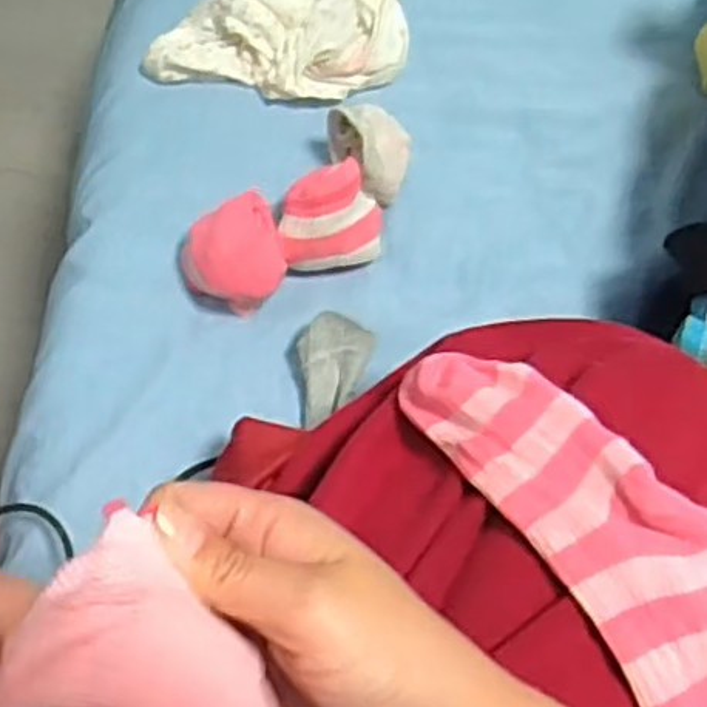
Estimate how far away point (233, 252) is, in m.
0.593
